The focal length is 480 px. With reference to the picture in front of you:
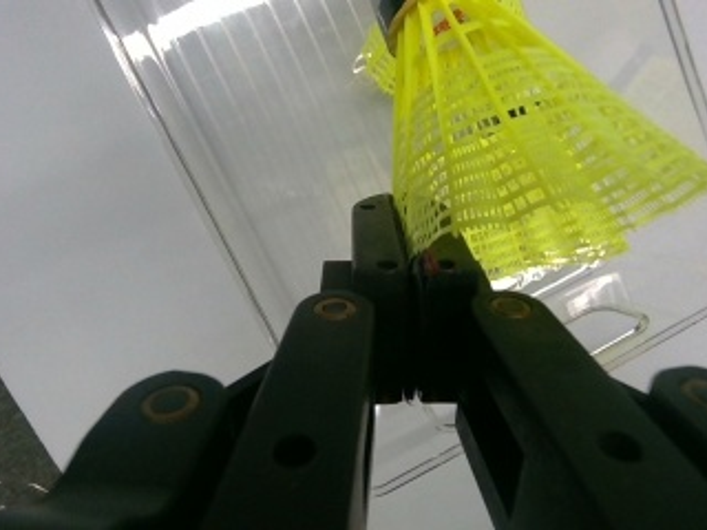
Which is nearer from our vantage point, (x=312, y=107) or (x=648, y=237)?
(x=312, y=107)

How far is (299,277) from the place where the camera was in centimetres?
21.5

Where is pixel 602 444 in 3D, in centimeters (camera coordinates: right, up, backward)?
(2.9, -2.1, -5.4)

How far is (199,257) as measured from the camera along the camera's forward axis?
0.21 meters

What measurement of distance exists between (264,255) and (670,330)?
21.0 cm

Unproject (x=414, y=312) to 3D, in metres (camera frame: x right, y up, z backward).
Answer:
(0.011, -0.009, -0.089)

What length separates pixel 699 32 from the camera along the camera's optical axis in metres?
0.22

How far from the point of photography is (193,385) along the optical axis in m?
0.07

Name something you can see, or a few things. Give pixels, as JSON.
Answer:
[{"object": "yellow shuttlecock", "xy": [520, 155]}]

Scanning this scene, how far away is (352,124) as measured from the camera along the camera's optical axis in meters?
0.21

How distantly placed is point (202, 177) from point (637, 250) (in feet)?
0.69

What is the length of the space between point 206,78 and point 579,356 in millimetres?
185

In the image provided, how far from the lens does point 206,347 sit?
0.21 meters

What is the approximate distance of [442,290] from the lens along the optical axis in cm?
8.6

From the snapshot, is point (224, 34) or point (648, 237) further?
point (648, 237)

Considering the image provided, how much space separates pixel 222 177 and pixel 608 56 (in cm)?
18.7

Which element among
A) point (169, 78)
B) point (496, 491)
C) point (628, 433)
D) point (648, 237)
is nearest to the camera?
point (628, 433)

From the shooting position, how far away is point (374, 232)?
4.02 inches
